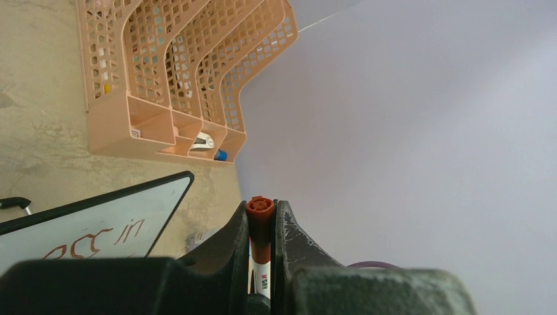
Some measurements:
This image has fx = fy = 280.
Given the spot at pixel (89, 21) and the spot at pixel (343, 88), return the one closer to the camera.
the spot at pixel (89, 21)

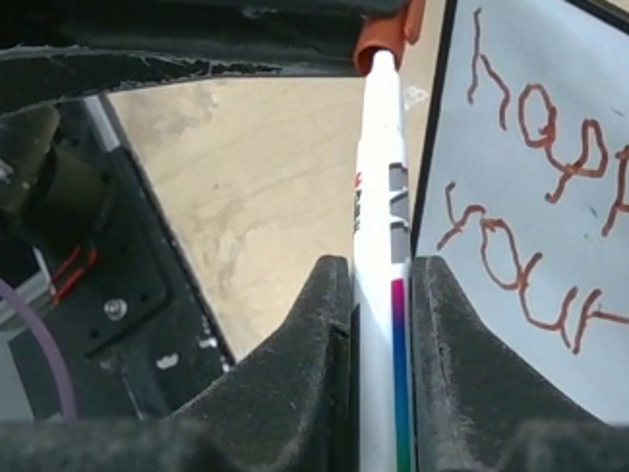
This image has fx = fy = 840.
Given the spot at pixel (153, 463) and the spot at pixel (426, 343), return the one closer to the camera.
the spot at pixel (153, 463)

